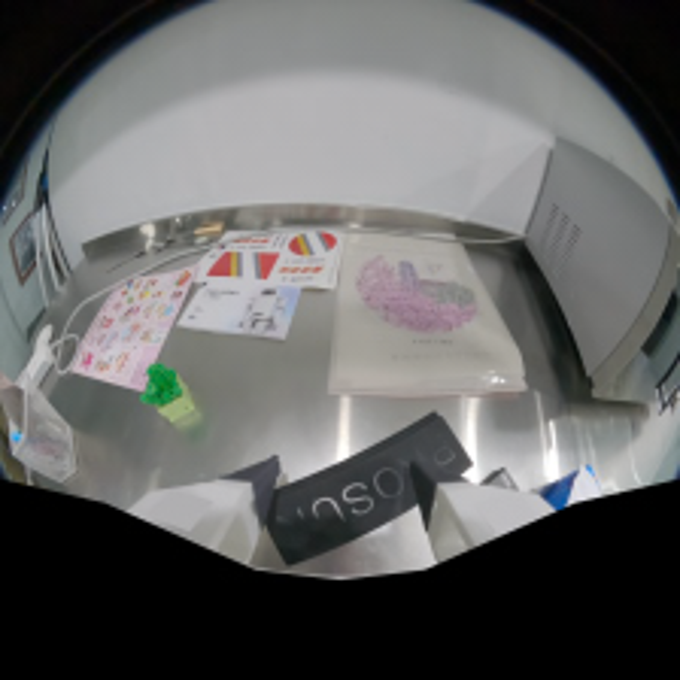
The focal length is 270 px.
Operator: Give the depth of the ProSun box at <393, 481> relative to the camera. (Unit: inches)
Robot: Close to 6.4 in.
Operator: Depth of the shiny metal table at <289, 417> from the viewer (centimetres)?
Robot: 22.4 cm from the camera.
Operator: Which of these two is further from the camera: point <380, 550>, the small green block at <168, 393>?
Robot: The farther one is the small green block at <168, 393>.
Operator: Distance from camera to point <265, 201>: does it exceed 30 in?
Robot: No.
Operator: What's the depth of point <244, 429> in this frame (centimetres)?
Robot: 21.4 cm, roughly.
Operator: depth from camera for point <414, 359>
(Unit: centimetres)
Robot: Maybe 26.3 cm.
